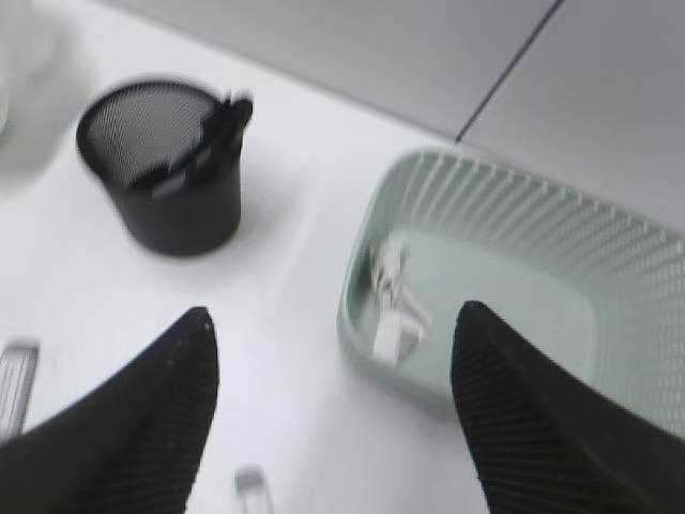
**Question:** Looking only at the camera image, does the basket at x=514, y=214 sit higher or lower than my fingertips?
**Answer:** Higher.

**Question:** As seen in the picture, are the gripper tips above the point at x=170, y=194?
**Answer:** No.

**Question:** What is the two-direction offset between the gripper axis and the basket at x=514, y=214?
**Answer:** 4.8 inches to the right, 2.3 inches down.

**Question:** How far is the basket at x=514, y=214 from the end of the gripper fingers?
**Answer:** About 10.4 inches.

